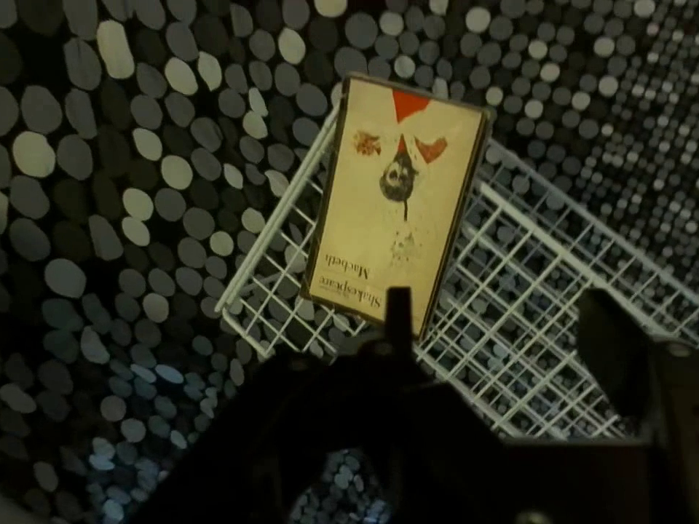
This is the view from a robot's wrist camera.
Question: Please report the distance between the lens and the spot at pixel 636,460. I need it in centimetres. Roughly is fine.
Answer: Roughly 9 centimetres

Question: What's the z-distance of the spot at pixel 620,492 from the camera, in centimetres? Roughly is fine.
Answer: Roughly 8 centimetres

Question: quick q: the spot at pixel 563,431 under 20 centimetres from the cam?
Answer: Nope

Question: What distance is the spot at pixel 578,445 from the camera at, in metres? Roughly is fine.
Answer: Roughly 0.09 metres

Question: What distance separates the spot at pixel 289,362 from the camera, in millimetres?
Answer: Roughly 121 millimetres

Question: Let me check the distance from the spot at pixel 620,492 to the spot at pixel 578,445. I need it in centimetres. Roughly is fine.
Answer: Roughly 1 centimetre

